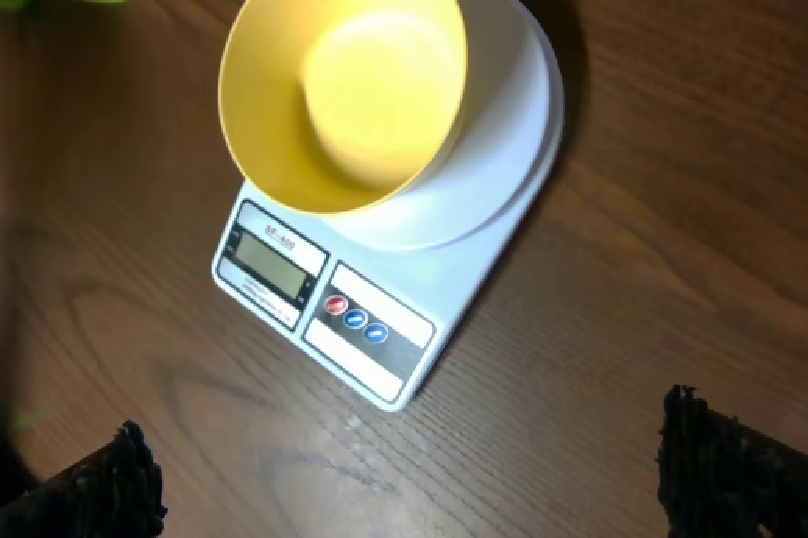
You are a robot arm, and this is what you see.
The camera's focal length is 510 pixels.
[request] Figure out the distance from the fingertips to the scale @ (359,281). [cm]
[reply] 18.9 cm
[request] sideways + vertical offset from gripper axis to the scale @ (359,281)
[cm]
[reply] Left: 1.9 cm; down: 4.7 cm
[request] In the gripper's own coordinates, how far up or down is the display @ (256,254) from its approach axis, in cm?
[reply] Down: 4.3 cm
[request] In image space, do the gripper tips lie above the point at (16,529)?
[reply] Yes
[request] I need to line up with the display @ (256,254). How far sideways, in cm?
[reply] Left: 8.3 cm
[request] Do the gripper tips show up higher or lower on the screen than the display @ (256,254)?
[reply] Lower
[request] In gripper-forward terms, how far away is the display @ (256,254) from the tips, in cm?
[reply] 21.2 cm
